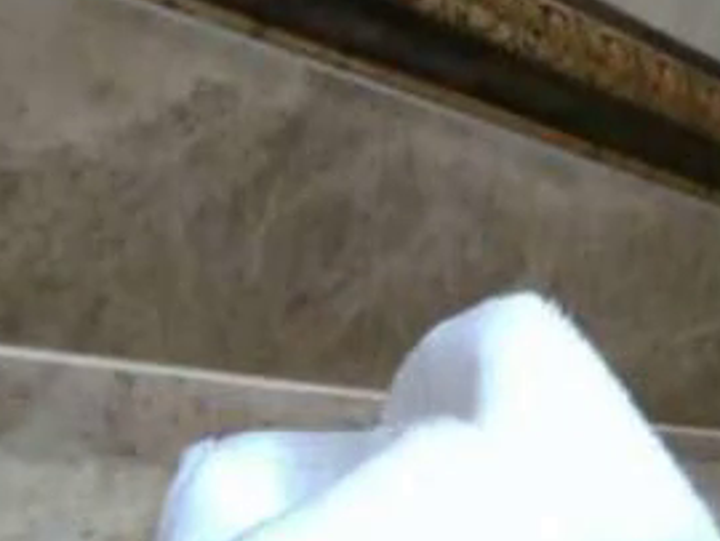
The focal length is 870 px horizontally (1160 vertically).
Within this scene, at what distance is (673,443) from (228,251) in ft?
1.027

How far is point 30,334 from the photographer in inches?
12.65

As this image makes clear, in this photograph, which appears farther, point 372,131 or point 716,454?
point 716,454

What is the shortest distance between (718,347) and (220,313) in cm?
31.3

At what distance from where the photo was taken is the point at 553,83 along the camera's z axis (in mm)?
369

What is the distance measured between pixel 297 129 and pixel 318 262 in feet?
0.159

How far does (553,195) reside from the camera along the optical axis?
0.402 m

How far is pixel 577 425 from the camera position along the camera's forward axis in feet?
0.727

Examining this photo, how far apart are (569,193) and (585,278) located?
0.148ft

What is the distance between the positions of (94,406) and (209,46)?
10.9 cm

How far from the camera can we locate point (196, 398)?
353 millimetres

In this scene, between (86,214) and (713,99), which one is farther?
(713,99)

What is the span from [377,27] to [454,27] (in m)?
0.031

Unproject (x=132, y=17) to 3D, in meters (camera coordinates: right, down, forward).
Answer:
(-0.074, -0.062, 0.290)

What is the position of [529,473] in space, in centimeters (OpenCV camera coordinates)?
(4.1, 3.6, 20.4)

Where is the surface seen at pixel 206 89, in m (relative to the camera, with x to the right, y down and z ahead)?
(-0.053, -0.048, 0.310)

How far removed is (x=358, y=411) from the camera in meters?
0.403

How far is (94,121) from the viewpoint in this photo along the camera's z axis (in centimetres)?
29.8

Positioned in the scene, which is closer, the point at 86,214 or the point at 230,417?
the point at 86,214

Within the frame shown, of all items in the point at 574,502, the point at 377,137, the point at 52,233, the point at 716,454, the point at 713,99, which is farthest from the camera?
the point at 716,454

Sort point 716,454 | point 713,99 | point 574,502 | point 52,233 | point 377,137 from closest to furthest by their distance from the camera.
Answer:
point 574,502 → point 52,233 → point 377,137 → point 713,99 → point 716,454

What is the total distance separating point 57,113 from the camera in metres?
0.292

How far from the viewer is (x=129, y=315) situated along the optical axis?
335 millimetres
